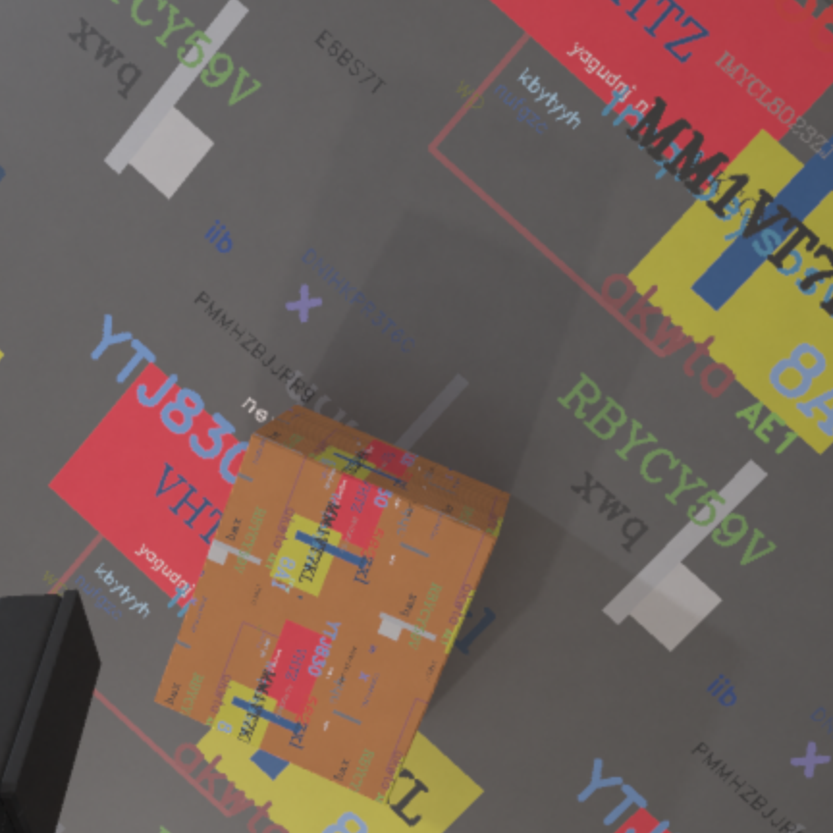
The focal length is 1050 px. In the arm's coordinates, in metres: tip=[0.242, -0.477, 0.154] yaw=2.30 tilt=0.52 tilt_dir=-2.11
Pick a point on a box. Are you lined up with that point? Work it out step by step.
Box: at (332, 598)
Going straight down, the gripper lands at: (564, 343)
Gap right in the picture ≈ -0.076 m
Gap up in the picture ≈ -0.077 m
Picture right, in the arm's axes = (cos(yaw), sin(yaw)) = (cos(2.30), sin(2.30)) = (-0.666, 0.746)
Picture up, in the arm's axes = (-sin(yaw), cos(yaw)) = (-0.746, -0.666)
Move = gap right * picture right + gap up * picture up = -0.076 * (-0.666, 0.746) + (-0.077) * (-0.746, -0.666) = (0.108, -0.005) m
Goal = tip + move = (0.242, -0.477) + (0.108, -0.005) = (0.350, -0.482) m
Length of the move = sqrt(0.108^2 + (-0.005)^2) = 0.108 m
Lined up (within 0.02 m)? 0.108 >= 0.02, so no
